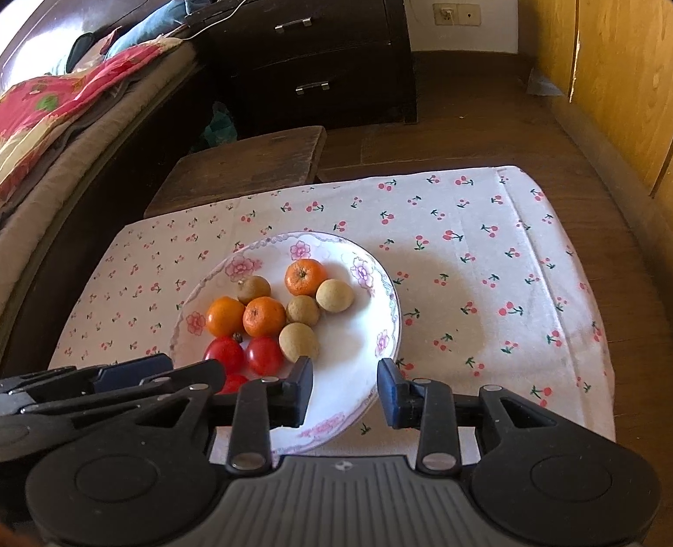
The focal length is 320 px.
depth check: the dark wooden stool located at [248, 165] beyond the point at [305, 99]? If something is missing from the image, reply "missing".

No

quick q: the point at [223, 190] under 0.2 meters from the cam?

No

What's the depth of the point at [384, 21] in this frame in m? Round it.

~0.63 meters

